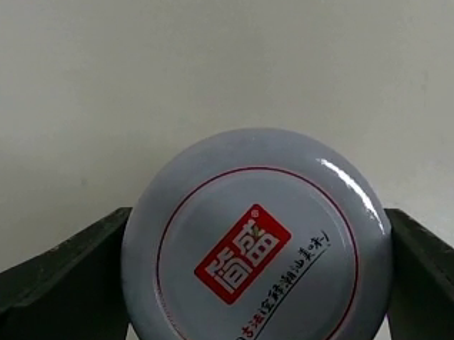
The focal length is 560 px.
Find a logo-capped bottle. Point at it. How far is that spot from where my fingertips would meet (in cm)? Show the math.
Where the fingertips would meet: pixel (258, 222), depth ≈ 14.9 cm
Logo-capped bottle: pixel (254, 275), depth ≈ 12.2 cm
Ahead = object depth - fingertip depth = 12.2 - 14.9 = -2.7 cm
Right of the fingertips ≈ 0.0 cm
Down from the fingertips ≈ 0.8 cm
Distance = √(ahead² + right² + down²) = √((-2.7)² + 0.0² + 0.8²) = 2.8 cm
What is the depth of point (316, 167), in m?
0.125
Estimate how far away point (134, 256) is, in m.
0.122
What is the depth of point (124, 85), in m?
0.226
